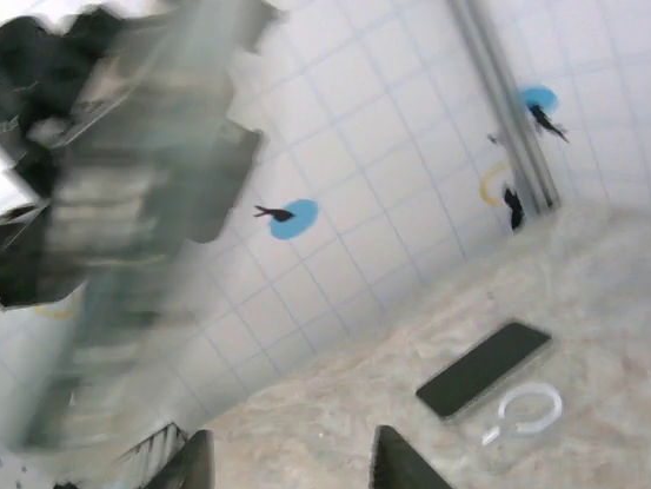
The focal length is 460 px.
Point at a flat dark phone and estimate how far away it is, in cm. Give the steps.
Location: (483, 369)
Endpoints: (429, 406), (534, 329)
Size in pixels = √((534 − 429)² + (406 − 329)²) = 130 px
Real size ≈ 14.2 cm
Depth = focal length × real size / size in pixels = 460 × 14.2 / 130 = 50.2 cm
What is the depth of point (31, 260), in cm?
27.8
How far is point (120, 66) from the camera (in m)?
0.183
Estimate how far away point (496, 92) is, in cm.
69.4
